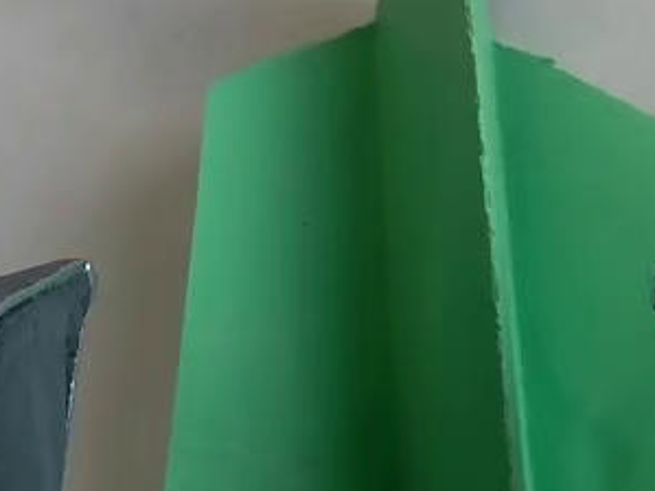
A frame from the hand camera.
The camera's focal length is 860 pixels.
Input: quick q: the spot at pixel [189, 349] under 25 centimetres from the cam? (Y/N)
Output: Y.
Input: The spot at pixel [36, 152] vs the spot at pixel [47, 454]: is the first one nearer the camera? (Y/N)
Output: N.
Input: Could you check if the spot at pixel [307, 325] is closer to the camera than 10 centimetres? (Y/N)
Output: N.
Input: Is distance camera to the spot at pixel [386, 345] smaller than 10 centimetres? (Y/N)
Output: N.
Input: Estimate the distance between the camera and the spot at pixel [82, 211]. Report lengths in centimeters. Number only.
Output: 15
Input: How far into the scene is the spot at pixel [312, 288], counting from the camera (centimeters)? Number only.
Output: 14
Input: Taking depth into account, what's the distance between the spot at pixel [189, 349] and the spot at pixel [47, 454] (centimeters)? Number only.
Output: 5
